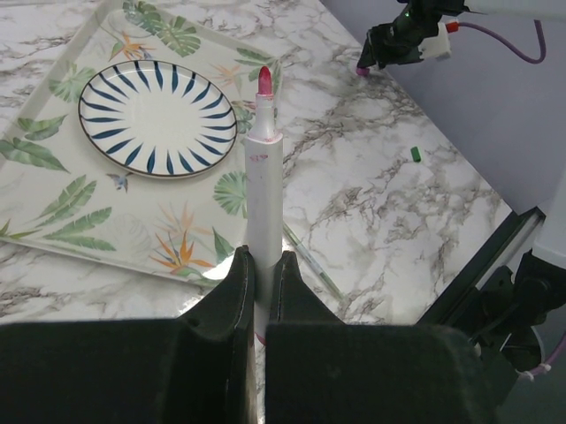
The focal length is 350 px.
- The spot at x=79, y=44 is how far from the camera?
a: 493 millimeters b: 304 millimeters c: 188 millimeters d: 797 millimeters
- a: 493 millimeters
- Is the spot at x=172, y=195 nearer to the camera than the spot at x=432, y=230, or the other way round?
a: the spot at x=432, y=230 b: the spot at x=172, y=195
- b: the spot at x=172, y=195
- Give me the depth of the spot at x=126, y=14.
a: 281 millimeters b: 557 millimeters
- b: 557 millimeters
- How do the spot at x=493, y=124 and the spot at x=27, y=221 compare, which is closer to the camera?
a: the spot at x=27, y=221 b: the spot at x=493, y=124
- a: the spot at x=27, y=221
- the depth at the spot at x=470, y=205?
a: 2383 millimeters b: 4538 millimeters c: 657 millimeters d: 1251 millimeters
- c: 657 millimeters
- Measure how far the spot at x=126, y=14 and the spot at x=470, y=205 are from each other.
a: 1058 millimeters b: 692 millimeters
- b: 692 millimeters
